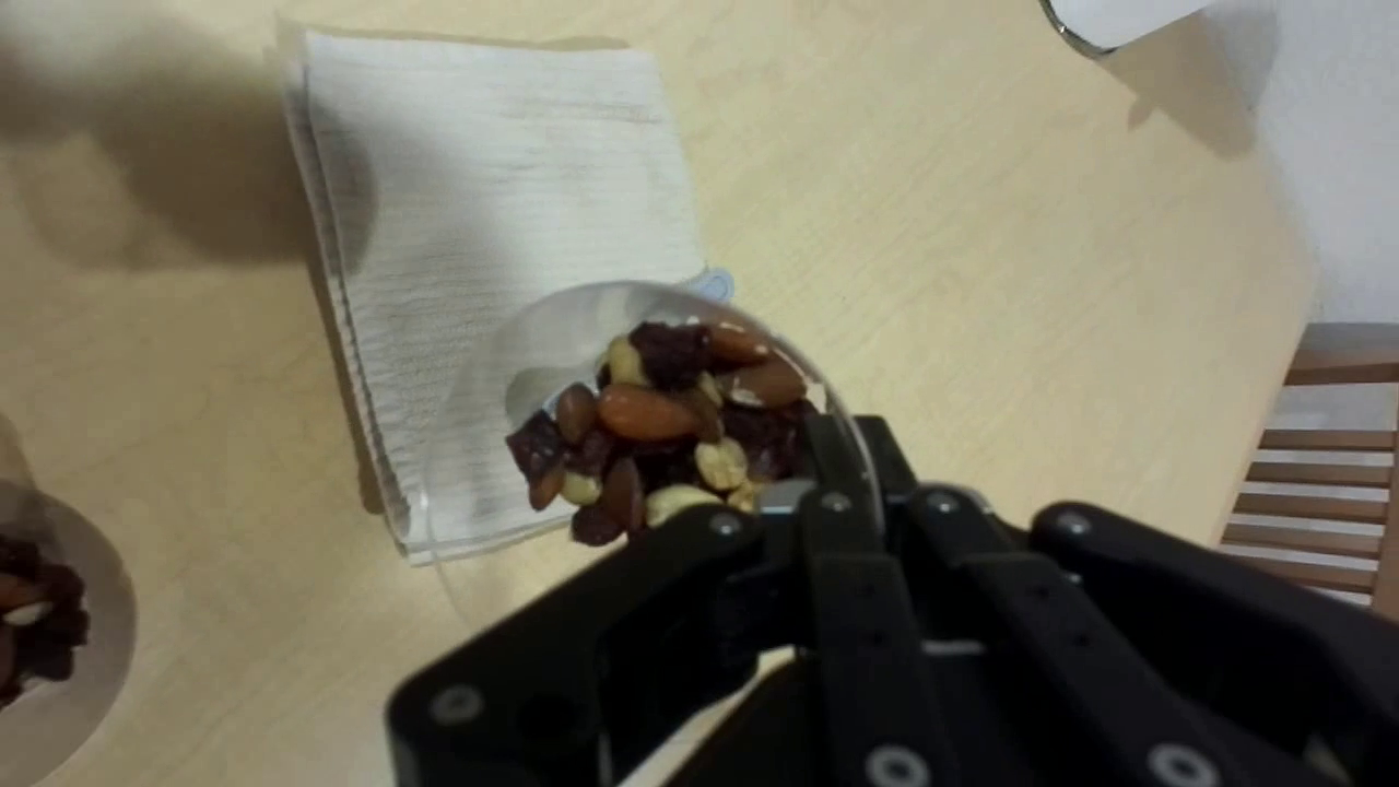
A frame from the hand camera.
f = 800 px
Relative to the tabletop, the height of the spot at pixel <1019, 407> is 0.000 m.
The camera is 0.356 m above the tabletop.
